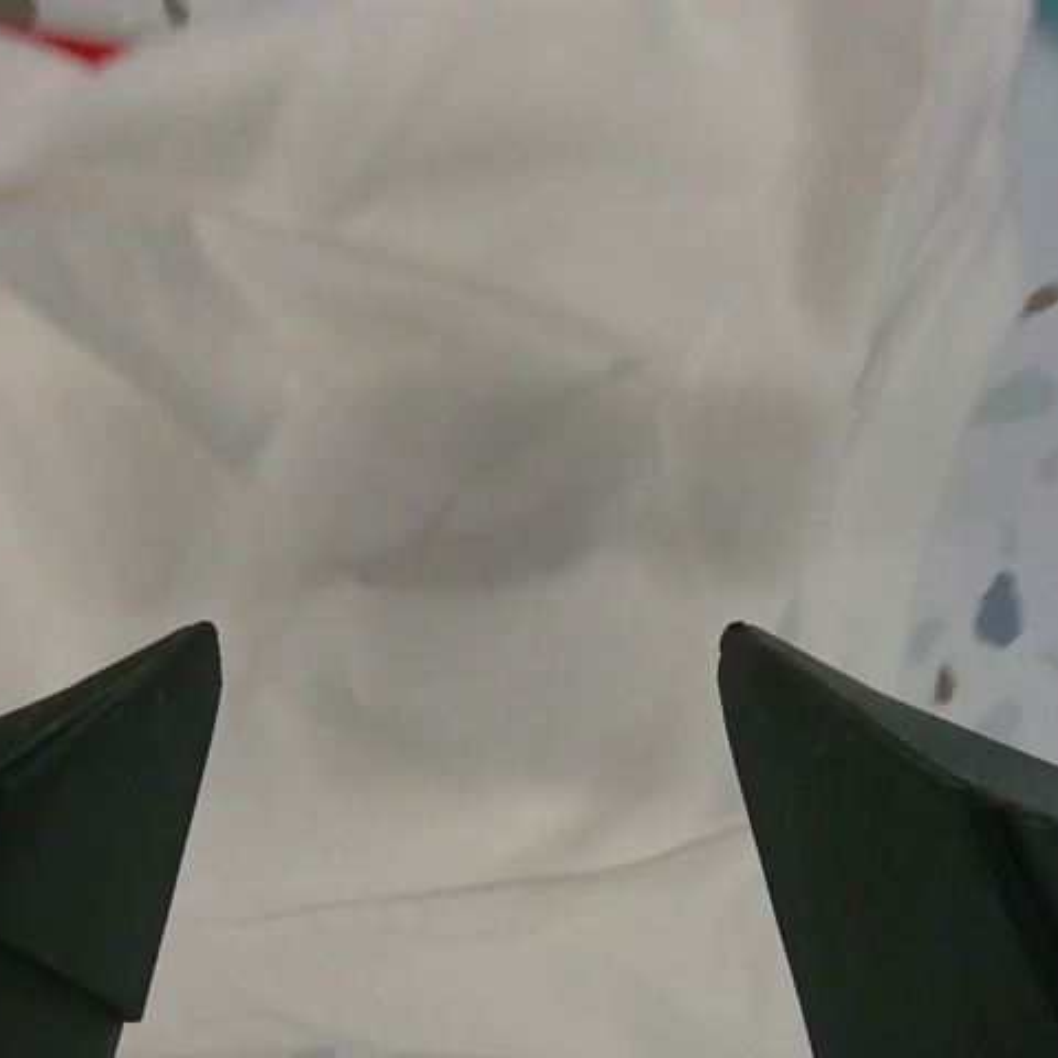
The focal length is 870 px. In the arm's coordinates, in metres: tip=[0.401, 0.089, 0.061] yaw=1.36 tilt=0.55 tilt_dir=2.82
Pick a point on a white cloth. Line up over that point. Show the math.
White cloth: pixel (470, 351)
Where the gripper would land: (454, 546)
Error right in the picture ≈ 0.004 m
Error up in the picture ≈ 0.044 m
Picture right, in the arm's axes = (cos(yaw), sin(yaw)) = (cos(1.36), sin(1.36)) = (0.209, 0.978)
Picture up, in the arm's axes = (-sin(yaw), cos(yaw)) = (-0.978, 0.209)
Move = error right · picture right + error up · picture up = 0.004 · (0.209, 0.978) + 0.044 · (-0.978, 0.209) = (-0.042, 0.013) m
Goal = tip + move = (0.401, 0.089) + (-0.042, 0.013) = (0.359, 0.102) m
Length of the move = √((-0.042)² + 0.013²) = 0.044 m
Lined up already (within 0.02 m)? 0.044 ≥ 0.02, so no
